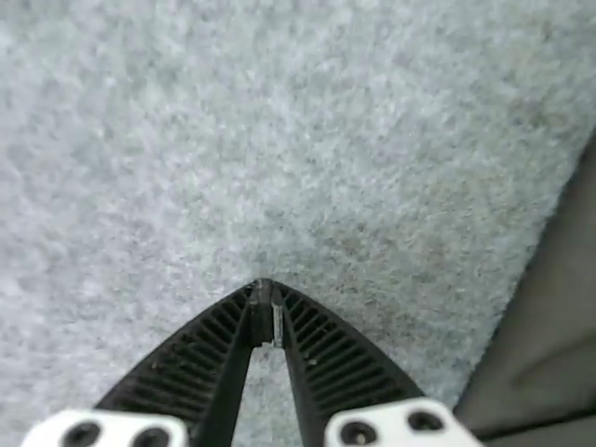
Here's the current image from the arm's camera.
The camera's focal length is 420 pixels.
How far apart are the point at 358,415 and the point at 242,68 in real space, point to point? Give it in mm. 82 millimeters
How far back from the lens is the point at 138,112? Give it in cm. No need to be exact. 11 centimeters
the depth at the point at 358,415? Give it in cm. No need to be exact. 7 centimeters
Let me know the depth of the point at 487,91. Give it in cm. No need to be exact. 11 centimeters
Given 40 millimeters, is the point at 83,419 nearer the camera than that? no
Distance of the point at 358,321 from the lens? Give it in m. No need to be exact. 0.13 meters
